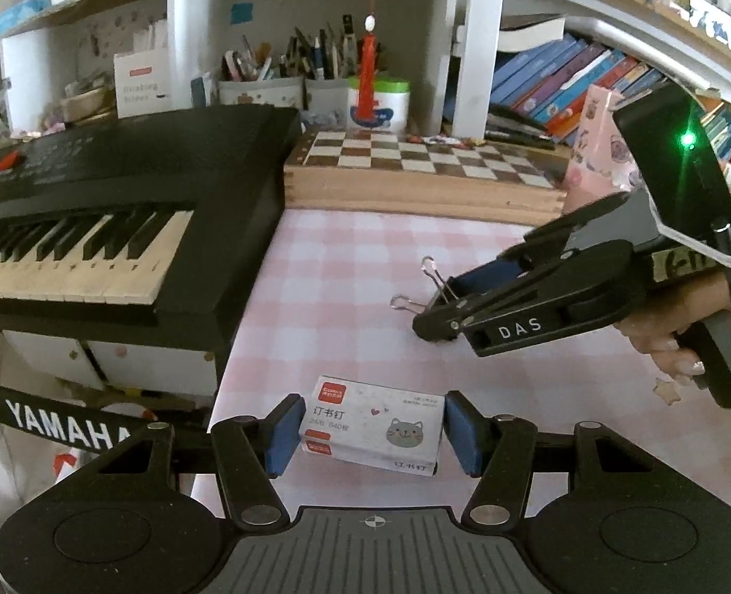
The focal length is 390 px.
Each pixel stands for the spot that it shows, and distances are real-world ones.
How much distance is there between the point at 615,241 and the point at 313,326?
0.18m

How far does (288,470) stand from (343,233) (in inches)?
8.58

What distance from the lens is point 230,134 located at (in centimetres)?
40.1

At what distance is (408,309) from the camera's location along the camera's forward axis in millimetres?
267

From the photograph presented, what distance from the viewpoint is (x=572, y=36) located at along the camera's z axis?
0.44 metres

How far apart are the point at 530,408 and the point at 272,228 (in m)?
0.25

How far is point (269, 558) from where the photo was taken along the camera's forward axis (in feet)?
0.16

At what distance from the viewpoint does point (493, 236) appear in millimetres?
355

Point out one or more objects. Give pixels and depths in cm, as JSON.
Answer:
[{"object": "staple box", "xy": [373, 430], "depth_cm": 13.5}, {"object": "pink checked counter", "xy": [355, 270], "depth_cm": 29.9}, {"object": "keyboard", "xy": [88, 218], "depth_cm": 32.1}]

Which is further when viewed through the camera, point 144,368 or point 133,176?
point 144,368

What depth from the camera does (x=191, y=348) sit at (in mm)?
254

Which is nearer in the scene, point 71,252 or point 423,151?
point 71,252

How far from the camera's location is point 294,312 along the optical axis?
0.26 m

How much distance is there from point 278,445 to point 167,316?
0.18 meters

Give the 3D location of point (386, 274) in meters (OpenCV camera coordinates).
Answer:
(0.016, -0.017, 0.296)

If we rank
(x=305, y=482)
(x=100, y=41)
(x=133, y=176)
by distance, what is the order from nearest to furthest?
(x=305, y=482)
(x=133, y=176)
(x=100, y=41)

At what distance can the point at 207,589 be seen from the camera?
4.0cm

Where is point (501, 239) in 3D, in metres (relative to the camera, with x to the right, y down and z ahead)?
(0.128, -0.055, 0.351)
